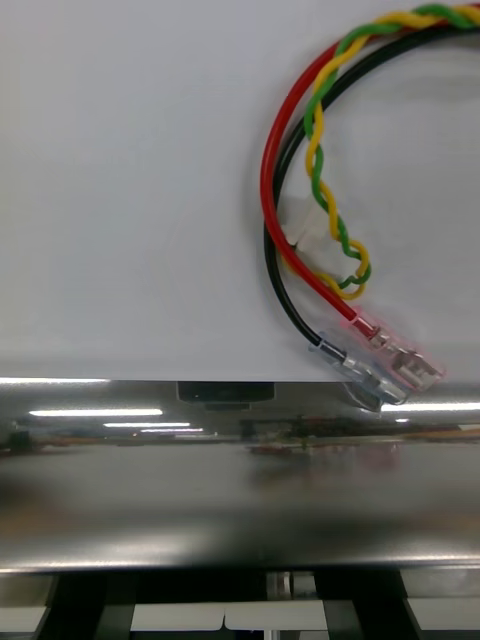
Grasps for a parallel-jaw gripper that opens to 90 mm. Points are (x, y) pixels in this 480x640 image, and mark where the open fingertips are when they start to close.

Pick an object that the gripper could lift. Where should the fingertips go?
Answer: [[235, 217], [423, 171]]

